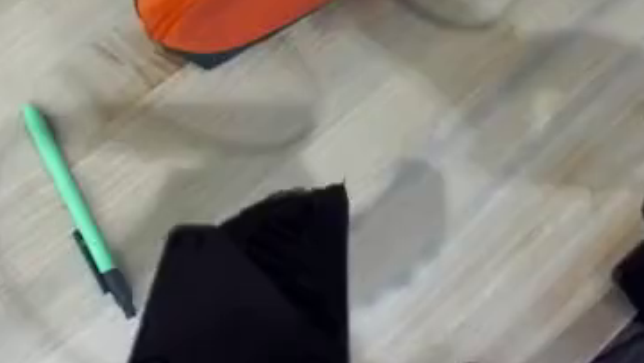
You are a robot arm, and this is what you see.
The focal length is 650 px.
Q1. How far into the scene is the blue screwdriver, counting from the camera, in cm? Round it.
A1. I can't answer that: there isn't a blue screwdriver in the photo.

Q2. Give the pixel coordinates of a green pen.
A2. (74, 204)

